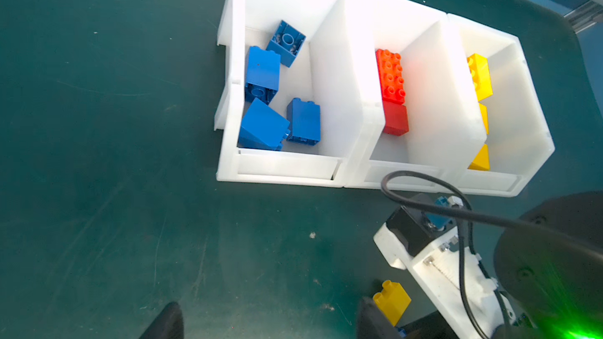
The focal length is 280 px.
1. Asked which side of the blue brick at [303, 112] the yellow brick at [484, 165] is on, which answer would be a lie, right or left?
Left
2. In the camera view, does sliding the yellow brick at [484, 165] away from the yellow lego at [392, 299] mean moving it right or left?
Right
